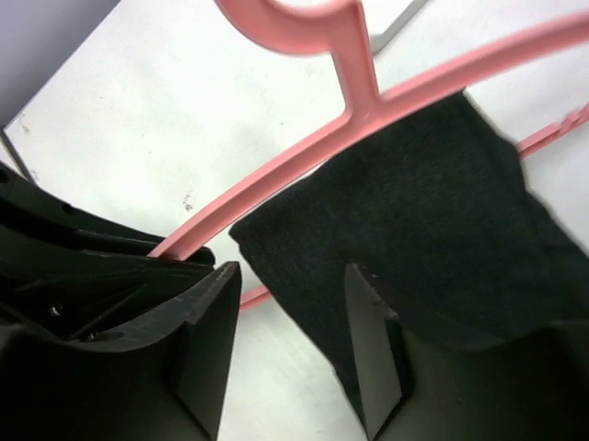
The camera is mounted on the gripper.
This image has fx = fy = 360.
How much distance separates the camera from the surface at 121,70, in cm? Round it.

44 cm

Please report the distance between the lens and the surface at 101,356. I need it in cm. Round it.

4 cm

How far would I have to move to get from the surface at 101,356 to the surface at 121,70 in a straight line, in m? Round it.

0.48 m

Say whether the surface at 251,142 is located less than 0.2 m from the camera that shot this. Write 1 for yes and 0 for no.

0

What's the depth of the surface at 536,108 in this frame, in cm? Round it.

30 cm

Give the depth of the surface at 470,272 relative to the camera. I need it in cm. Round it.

27 cm

